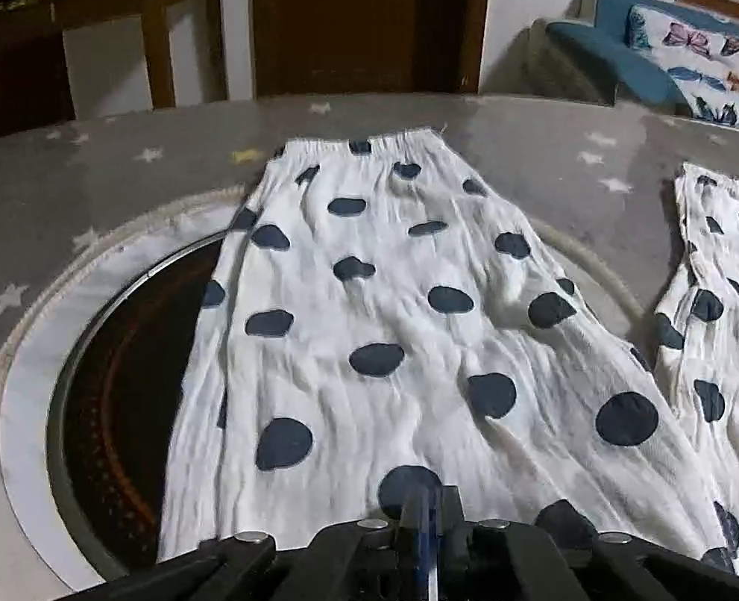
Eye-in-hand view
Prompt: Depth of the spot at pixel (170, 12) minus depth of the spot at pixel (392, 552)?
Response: 5.7 feet.

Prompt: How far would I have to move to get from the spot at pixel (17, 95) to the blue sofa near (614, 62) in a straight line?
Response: 7.6 feet.

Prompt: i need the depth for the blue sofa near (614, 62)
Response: 4.2 feet.

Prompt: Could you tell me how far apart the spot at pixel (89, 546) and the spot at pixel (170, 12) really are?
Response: 7.2 feet.

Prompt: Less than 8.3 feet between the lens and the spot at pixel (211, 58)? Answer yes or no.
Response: Yes.

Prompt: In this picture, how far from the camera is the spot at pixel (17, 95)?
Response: 6.5 feet.

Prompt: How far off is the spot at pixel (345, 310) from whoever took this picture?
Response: 0.8 feet.

